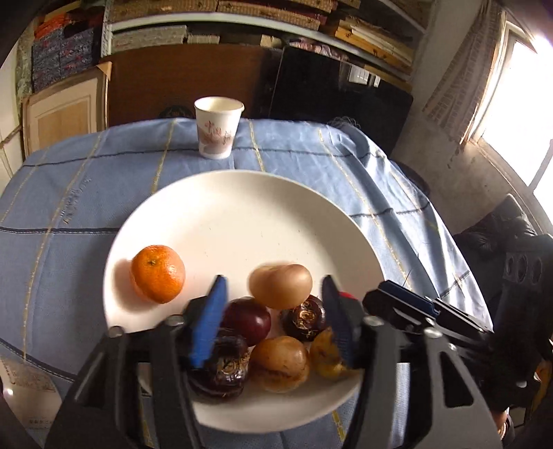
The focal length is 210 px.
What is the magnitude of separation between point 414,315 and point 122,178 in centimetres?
35.6

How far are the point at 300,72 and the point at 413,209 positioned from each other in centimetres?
89.2

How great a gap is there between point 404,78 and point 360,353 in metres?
1.70

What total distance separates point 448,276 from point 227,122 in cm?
41.2

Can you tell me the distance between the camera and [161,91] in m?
0.78

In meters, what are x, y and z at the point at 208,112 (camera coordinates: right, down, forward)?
(-0.088, -0.154, 0.246)

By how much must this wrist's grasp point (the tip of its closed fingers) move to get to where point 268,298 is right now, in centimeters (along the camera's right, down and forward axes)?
(-0.3, 1.1, 0.2)

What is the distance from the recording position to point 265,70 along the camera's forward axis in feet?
2.82

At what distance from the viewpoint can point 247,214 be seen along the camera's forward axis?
240 mm

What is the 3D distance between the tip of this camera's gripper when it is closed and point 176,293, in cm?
7.5

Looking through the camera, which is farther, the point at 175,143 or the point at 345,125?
the point at 345,125

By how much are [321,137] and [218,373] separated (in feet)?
1.52

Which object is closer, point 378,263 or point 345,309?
point 345,309

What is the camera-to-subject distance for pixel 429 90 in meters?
0.92

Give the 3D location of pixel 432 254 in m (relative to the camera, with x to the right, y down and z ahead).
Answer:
(0.265, 0.045, 0.279)

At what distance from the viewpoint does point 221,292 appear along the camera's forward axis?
0.351ft

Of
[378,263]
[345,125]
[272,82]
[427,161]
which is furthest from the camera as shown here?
[427,161]

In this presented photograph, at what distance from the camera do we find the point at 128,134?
0.30m

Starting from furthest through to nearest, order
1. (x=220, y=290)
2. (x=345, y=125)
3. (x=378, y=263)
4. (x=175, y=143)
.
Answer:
(x=345, y=125)
(x=175, y=143)
(x=378, y=263)
(x=220, y=290)

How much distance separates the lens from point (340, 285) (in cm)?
21.0

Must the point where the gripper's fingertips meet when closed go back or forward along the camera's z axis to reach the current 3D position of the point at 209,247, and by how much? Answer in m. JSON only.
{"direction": "forward", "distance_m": 0.075}

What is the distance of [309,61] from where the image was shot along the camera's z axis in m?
0.80

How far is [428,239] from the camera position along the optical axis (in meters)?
0.30

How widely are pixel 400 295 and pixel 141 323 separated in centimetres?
20.9

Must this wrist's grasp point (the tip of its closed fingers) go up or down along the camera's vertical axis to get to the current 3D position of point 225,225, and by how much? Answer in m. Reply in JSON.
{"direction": "up", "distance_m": 0.037}

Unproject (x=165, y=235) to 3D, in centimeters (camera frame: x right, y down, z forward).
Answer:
(-10.6, 0.7, 19.0)
